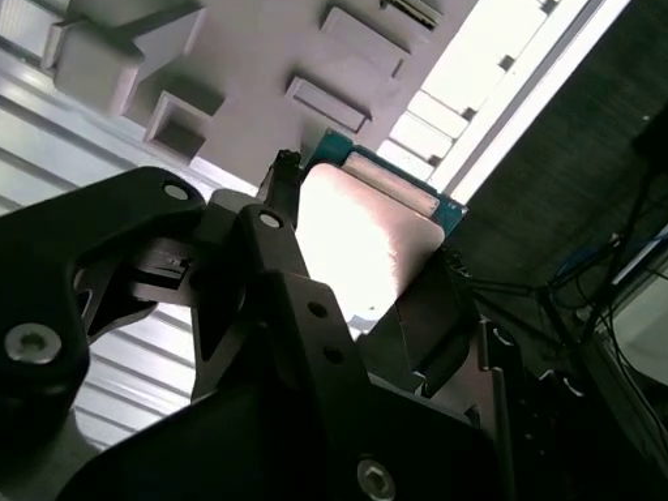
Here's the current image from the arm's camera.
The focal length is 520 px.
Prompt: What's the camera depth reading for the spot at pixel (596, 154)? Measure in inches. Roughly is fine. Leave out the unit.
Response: 48

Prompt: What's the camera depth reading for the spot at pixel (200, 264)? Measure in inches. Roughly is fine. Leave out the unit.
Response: 4

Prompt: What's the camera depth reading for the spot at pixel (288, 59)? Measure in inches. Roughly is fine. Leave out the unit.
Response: 13

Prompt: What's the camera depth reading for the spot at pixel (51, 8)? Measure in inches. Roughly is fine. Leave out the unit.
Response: 13

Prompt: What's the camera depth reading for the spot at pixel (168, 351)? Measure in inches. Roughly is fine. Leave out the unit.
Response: 19

